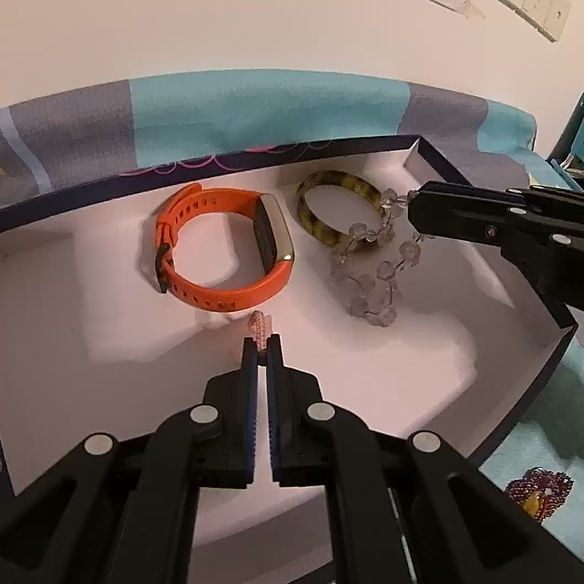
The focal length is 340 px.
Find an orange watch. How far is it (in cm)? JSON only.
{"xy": [193, 200], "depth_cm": 17.0}
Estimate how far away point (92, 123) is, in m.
0.190
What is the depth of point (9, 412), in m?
0.097
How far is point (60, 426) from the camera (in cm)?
10.6
